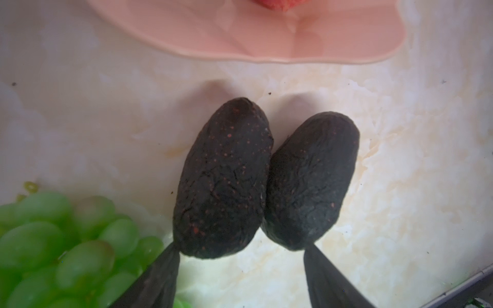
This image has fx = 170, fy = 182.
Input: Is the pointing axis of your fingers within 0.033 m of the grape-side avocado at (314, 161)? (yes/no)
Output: no
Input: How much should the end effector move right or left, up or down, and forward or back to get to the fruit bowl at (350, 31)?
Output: right by 0.056 m; up by 0.100 m; forward by 0.040 m
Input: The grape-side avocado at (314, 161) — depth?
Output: 0.101 m
